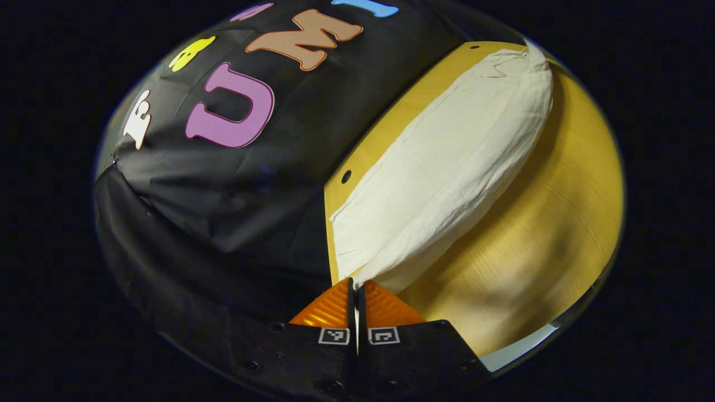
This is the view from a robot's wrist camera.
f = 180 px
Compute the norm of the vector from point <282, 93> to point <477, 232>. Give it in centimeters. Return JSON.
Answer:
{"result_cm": 60.1}
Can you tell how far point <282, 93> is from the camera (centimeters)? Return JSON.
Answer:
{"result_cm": 40.2}
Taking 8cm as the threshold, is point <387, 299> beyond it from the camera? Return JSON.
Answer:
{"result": true}
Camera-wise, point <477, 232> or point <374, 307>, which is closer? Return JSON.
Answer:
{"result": "point <374, 307>"}
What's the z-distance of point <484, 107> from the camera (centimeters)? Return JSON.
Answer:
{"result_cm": 20.8}
